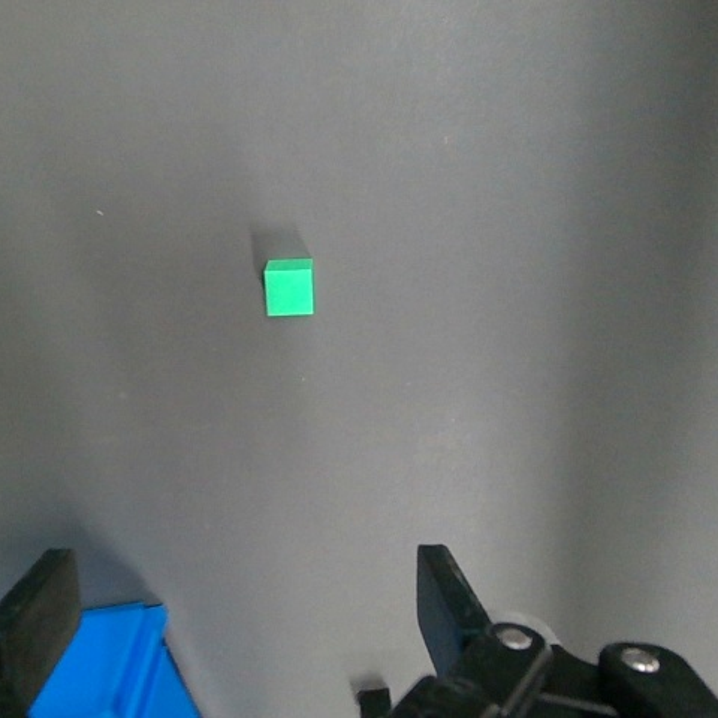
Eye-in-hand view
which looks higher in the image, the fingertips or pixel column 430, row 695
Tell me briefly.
In the image, the fingertips appear higher than pixel column 430, row 695.
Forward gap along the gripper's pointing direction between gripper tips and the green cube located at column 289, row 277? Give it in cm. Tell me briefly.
It's 27.9 cm.
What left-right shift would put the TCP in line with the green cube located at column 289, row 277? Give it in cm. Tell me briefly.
Something like 1.2 cm to the right.
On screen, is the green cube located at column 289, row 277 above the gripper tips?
Yes.
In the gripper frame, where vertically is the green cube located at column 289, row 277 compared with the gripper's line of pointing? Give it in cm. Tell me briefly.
10.4 cm up in the wrist view.
